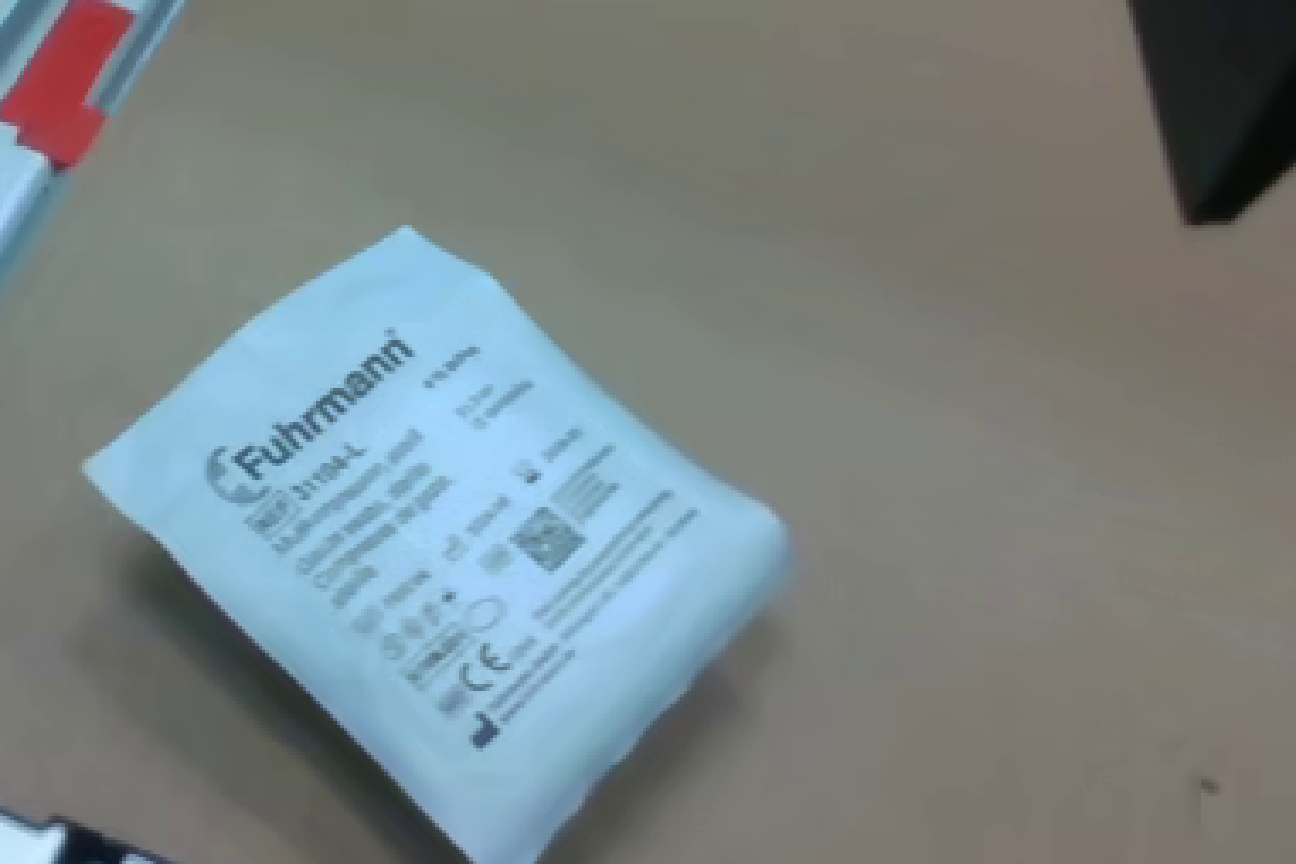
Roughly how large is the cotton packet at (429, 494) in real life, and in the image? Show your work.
Physical size ≈ 8.6 cm
Edge pixels: (256, 317), (653, 723)
Size in pixels = √((653 − 256)² + (723 − 317)²) = 568 px
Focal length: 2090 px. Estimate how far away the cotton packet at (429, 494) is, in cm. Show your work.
Depth = focal length × physical size / size in pixels = 2090 × 8.6 / 568 = 31.6 cm
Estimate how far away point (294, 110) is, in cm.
40.3
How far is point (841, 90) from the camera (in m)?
0.424
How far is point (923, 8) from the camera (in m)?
0.443
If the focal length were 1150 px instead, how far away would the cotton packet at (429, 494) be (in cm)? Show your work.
Depth = focal length × physical size / size in pixels = 1150 × 8.6 / 568 = 17.4 cm
